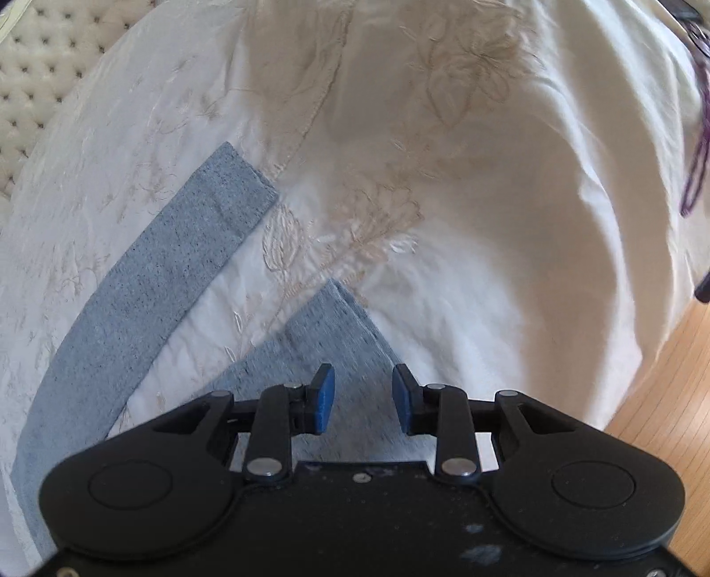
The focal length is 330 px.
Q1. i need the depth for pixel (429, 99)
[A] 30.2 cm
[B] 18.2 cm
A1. [B] 18.2 cm

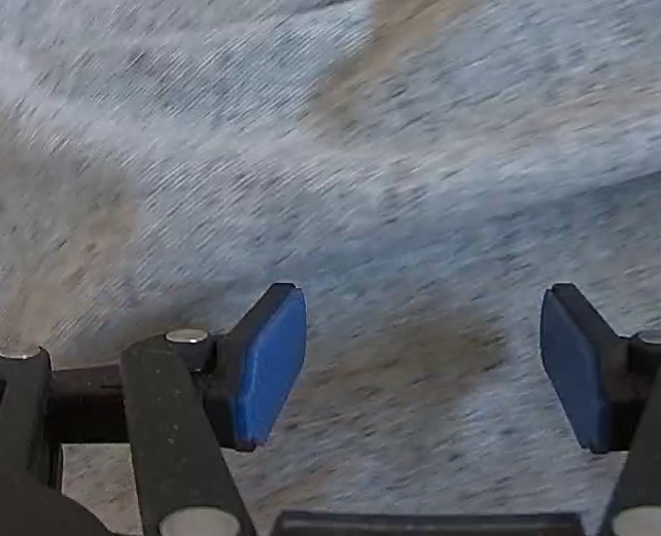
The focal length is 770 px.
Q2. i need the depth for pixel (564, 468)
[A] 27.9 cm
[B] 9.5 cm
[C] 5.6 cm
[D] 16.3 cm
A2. [D] 16.3 cm

